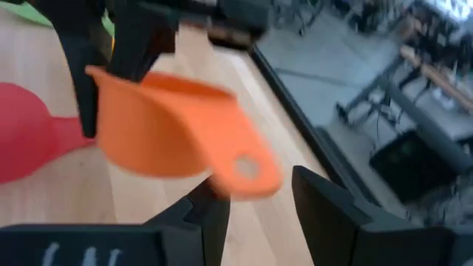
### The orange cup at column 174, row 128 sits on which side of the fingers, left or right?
Left.

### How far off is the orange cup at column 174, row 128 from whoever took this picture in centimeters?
11.7 cm.

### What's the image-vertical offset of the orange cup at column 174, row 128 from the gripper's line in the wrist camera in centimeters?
Up 1.7 cm.

